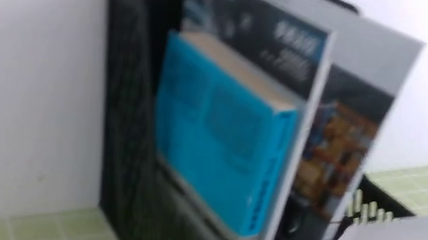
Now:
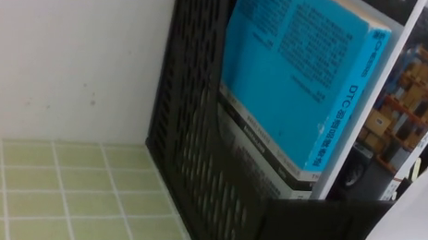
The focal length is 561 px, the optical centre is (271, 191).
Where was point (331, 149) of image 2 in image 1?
[262, 213]
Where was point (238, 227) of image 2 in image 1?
out of view
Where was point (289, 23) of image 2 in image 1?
[211, 101]
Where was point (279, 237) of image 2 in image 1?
out of view
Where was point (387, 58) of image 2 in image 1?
[299, 132]
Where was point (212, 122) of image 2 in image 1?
[154, 191]
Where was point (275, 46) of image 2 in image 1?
[201, 121]
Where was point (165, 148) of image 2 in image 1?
[116, 211]
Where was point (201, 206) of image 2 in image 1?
out of view
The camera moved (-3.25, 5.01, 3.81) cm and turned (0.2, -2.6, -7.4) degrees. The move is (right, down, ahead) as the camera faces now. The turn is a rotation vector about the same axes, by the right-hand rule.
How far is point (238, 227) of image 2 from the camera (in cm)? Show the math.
Same point in image 1: out of view, so can't triangulate
Estimated depth ≈ 44.2 cm
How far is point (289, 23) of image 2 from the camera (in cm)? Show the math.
Same point in image 1: (211, 101)
Lens distortion: small
Corrected for the turn = (211, 101) rotated by (-0.2, 2.6, 7.4) degrees = (248, 98)
Shift in y = 98 - 23 = 75 px
Pixels from centre = 98 - 191 = -93 px
Depth = (focal length · move down - pixels from centre · move ahead) / shift = (561 · 5.01 - (-93) · 3.81) / 75 = (2810.61 - (-354.33)) / 75 = 3164.94 / 75 = 42.2 cm
